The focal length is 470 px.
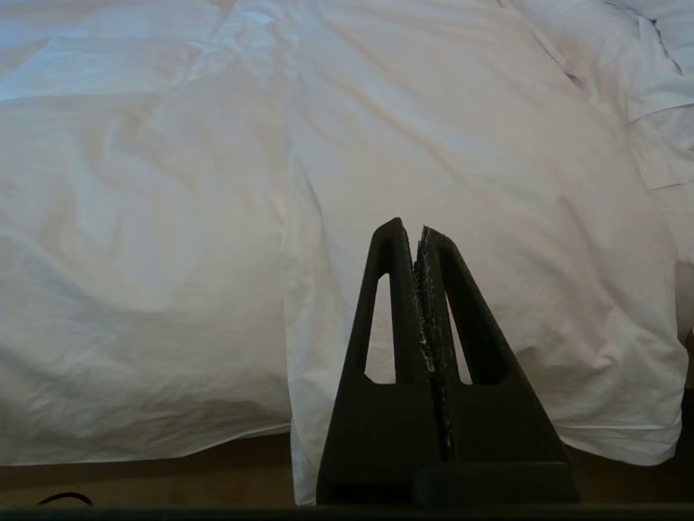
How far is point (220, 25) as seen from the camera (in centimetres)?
93.9

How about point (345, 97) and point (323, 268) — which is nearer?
point (323, 268)

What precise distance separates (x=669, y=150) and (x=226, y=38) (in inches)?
30.52

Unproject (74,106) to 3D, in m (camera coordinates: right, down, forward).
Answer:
(-0.387, -0.219, 0.689)

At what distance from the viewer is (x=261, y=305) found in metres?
0.447

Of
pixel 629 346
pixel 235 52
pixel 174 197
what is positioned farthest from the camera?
pixel 235 52

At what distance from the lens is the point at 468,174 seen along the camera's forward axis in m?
0.433

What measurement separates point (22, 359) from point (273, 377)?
0.238 metres

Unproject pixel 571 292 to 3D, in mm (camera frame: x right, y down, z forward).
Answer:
(205, 29, 410)

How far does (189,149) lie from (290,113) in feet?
0.429

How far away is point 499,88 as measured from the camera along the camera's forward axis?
0.498 m

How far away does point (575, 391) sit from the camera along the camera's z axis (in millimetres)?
436

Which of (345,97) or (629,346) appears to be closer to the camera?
(629,346)

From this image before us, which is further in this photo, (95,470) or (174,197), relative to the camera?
(95,470)

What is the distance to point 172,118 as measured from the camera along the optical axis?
2.102ft

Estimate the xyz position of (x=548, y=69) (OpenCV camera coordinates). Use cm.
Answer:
(23.3, -22.1, 52.1)

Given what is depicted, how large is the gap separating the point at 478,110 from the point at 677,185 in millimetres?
251

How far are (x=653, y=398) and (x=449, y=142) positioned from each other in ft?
1.048

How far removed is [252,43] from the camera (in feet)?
2.824

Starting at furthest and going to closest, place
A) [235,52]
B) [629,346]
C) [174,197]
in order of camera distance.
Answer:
1. [235,52]
2. [174,197]
3. [629,346]

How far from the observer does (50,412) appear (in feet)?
1.593

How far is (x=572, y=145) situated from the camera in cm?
44.5

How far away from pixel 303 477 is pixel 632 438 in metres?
0.333
